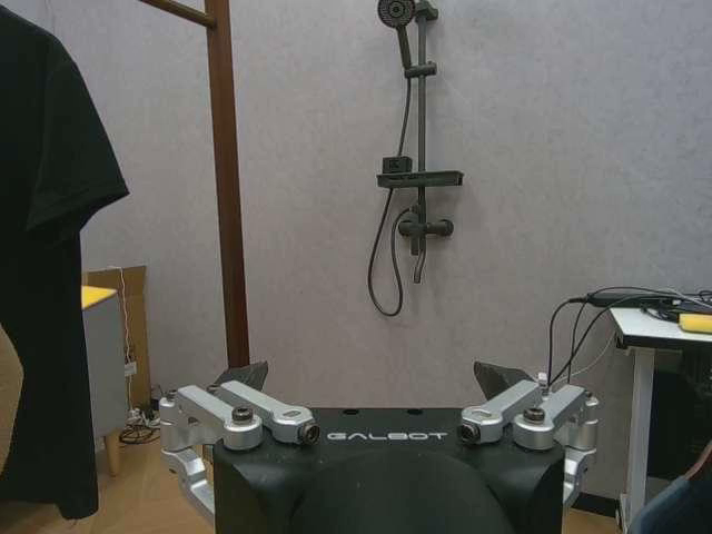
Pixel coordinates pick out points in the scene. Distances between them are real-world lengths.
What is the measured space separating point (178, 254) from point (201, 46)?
93.8cm

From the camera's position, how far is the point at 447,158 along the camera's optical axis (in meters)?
1.499

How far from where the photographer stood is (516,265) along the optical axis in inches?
56.80

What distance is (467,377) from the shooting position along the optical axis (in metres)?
1.556

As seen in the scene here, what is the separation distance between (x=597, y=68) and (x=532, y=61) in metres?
0.189

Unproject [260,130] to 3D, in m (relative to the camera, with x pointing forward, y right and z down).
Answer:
(1.805, -0.368, -0.575)

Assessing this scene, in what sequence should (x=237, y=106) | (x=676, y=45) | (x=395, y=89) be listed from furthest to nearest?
(x=237, y=106) > (x=395, y=89) > (x=676, y=45)

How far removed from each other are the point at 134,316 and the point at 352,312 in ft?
3.809

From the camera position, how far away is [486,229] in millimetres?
1471

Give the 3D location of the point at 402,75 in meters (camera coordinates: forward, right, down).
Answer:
(1.532, 0.187, -0.686)

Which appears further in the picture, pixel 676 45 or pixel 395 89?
pixel 395 89

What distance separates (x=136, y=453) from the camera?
1.874 meters

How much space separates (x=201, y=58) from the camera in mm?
1860

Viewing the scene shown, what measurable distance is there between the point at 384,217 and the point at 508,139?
496mm

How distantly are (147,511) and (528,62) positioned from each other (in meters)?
1.985

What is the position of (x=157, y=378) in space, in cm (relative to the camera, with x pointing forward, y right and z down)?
(225.2, -99.9, 57.4)

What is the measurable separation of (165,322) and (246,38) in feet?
4.519

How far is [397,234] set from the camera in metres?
1.597

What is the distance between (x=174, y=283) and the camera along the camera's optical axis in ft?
6.958

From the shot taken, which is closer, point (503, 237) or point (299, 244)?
point (503, 237)

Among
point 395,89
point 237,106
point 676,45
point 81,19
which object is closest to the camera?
point 676,45

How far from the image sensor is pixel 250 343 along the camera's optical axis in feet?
6.365
